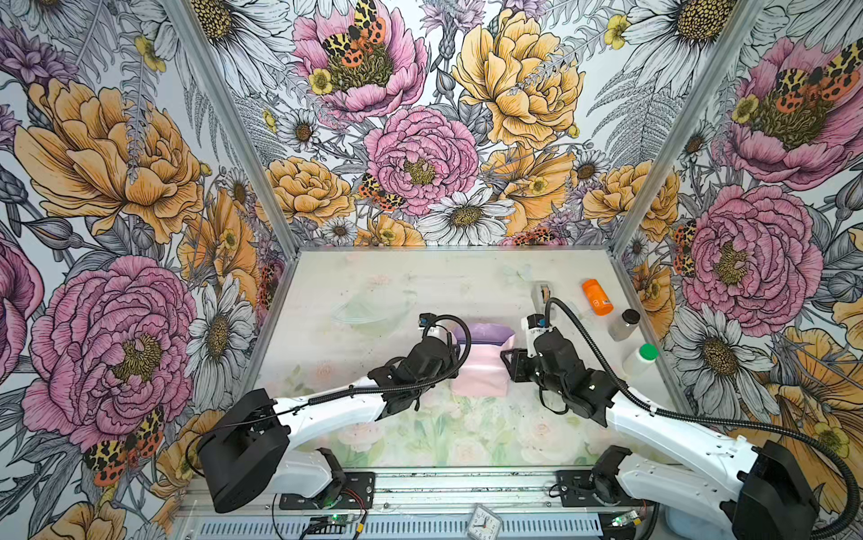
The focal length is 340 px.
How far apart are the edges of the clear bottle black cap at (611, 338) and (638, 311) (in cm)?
10.8
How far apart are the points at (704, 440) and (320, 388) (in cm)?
81.0
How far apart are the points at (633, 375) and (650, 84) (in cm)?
76.1
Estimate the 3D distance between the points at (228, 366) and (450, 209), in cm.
80.1
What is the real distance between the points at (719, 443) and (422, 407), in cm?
59.9
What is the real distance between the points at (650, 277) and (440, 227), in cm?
71.4
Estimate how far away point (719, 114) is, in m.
0.832
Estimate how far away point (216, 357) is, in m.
0.860
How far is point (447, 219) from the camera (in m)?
1.195
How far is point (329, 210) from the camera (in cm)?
116.8
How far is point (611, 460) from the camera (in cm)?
66.9
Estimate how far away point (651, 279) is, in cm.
110.5
